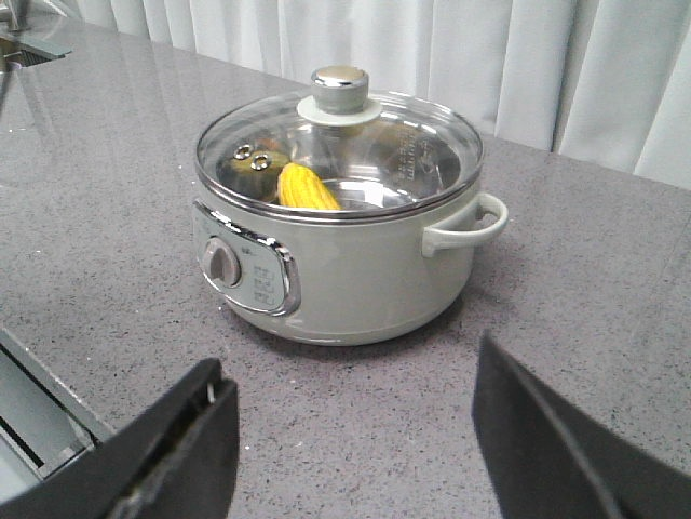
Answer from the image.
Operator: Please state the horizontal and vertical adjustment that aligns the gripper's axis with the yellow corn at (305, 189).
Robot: left 3.9 cm and down 4.7 cm
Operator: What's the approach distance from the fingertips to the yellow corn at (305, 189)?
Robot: approx. 36.2 cm
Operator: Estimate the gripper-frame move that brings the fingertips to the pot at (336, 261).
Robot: left 0.9 cm, down 6.7 cm and forward 24.2 cm
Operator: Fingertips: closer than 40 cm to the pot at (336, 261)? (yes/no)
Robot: yes
